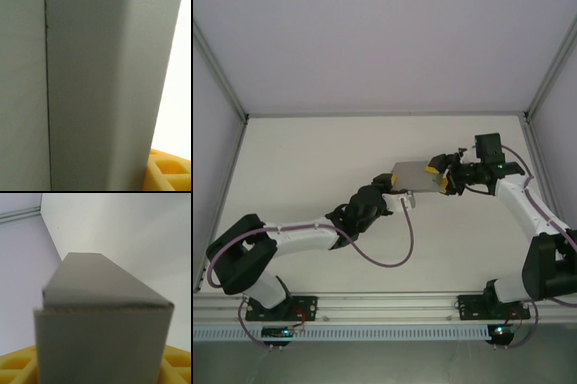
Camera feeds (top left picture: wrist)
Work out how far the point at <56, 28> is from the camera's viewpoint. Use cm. 4.2 centimeters
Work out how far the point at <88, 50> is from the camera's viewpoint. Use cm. 4.1 centimeters
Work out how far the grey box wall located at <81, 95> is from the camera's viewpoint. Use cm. 4.5 centimeters
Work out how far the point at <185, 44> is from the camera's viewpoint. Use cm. 24.4 centimeters
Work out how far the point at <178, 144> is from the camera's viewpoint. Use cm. 20.4 centimeters
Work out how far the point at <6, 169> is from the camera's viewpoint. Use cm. 3.0 centimeters
